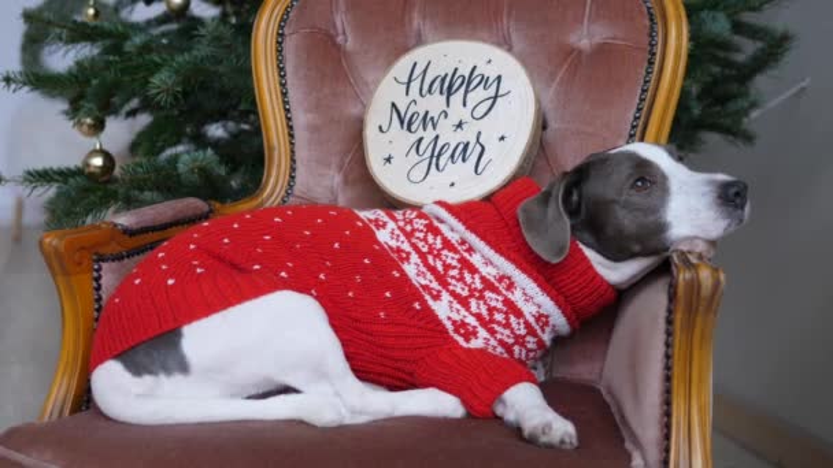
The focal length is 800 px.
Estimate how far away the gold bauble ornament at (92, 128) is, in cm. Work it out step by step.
Edge pixels: (74, 126), (106, 126)
Physical size ~ 6.7 cm
Size in pixels = 106 - 74 = 32 px
Distance = focal length * physical size / size in pixels = 800 * 6.7 / 32 = 167.5 cm
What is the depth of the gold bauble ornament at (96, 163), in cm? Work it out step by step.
Edge pixels: (109, 151), (89, 177)
Physical size ~ 7.0 cm
Size in pixels = sqrt((109 - 89)**2 + (177 - 151)**2) = 33 px
Distance = focal length * physical size / size in pixels = 800 * 7.0 / 33 = 169.7 cm
